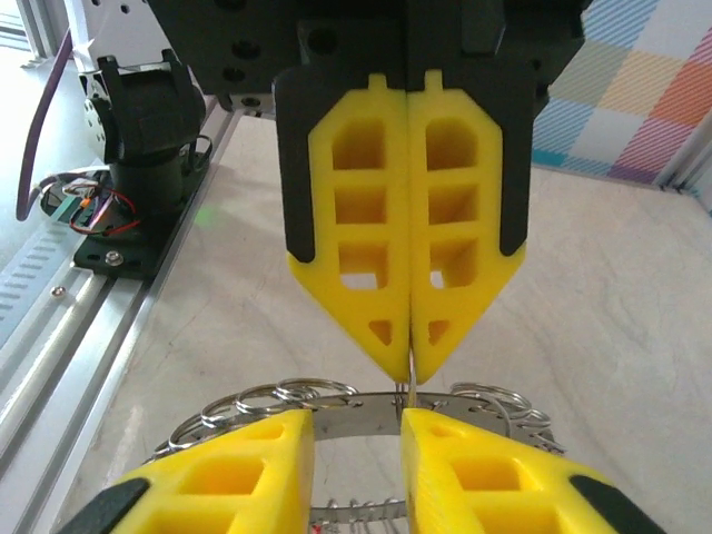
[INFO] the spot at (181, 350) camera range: 34 centimetres
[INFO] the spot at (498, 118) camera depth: 9 centimetres
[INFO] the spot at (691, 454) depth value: 35 centimetres
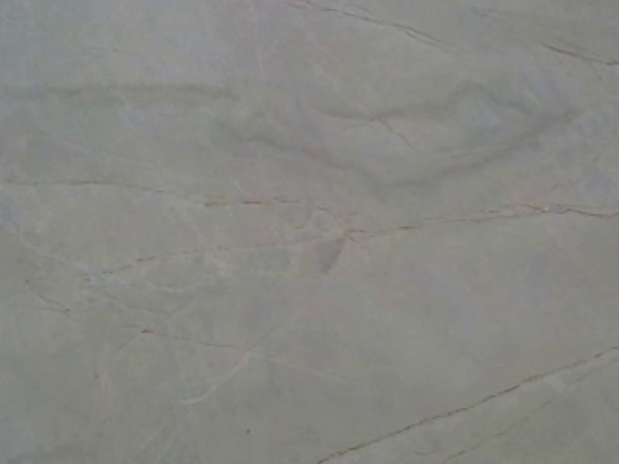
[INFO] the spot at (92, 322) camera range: 16 centimetres
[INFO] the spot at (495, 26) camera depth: 22 centimetres
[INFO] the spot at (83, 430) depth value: 15 centimetres
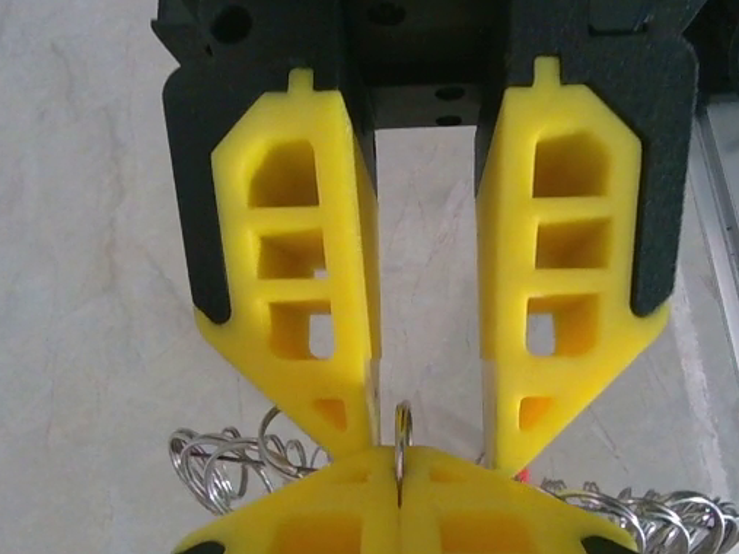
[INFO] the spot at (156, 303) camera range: 36 centimetres
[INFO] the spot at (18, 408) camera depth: 36 centimetres
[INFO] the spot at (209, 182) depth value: 9 centimetres
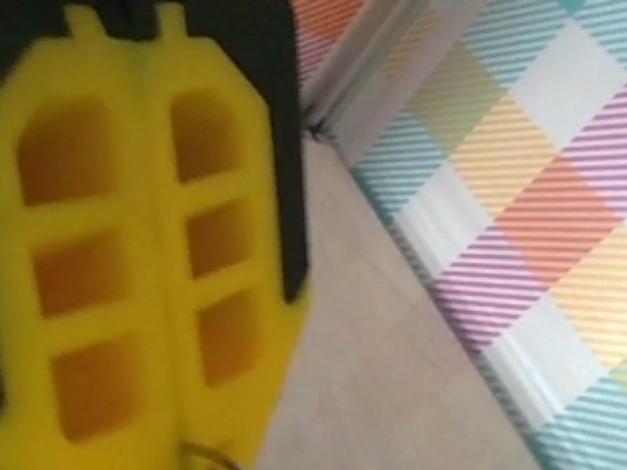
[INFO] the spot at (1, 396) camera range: 7 centimetres
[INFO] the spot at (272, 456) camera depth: 47 centimetres
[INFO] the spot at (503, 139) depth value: 76 centimetres
